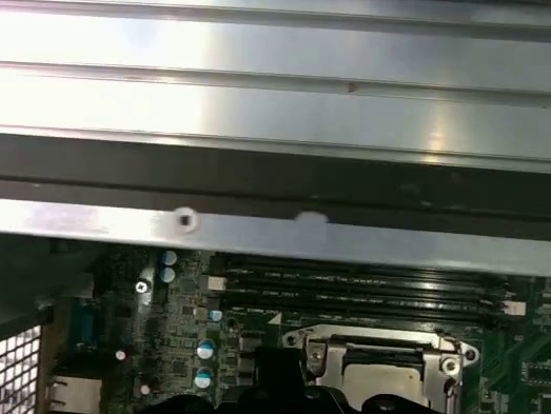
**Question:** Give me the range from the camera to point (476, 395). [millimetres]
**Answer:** 224 mm

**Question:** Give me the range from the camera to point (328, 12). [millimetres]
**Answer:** 254 mm

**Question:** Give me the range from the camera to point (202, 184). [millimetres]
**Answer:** 75 mm

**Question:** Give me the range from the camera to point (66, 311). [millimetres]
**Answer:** 202 mm

